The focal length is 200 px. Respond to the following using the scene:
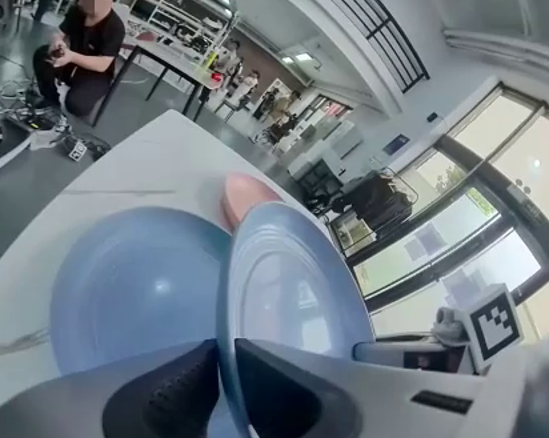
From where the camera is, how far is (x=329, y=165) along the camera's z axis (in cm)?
419.9

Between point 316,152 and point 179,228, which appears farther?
point 316,152

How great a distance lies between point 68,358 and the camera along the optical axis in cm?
7.5

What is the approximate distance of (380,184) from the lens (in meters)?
3.041

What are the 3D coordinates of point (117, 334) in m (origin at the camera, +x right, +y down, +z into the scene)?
(-0.127, 0.098, 0.118)

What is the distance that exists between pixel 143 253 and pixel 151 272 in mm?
22

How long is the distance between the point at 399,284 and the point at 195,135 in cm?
302.9

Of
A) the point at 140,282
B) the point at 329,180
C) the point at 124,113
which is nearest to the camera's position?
the point at 140,282

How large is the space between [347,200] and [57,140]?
3.634 m

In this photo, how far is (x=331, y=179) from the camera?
12.948 feet

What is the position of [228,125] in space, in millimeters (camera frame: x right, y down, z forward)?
(-841, -1876, 3797)

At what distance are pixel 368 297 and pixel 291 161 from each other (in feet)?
11.122

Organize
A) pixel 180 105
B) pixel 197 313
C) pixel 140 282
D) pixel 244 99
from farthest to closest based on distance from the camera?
1. pixel 244 99
2. pixel 180 105
3. pixel 197 313
4. pixel 140 282

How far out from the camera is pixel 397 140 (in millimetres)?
3515

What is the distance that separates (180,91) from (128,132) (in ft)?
8.289

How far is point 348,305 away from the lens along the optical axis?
21.7cm

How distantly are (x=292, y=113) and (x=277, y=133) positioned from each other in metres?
0.726

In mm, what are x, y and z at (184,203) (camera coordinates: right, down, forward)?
(-139, -28, 295)

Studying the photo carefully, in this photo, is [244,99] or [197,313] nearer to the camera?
[197,313]

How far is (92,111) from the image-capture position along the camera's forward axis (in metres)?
1.197

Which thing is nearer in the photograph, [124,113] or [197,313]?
[197,313]

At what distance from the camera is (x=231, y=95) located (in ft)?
15.274

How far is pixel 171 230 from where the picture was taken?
0.701 ft
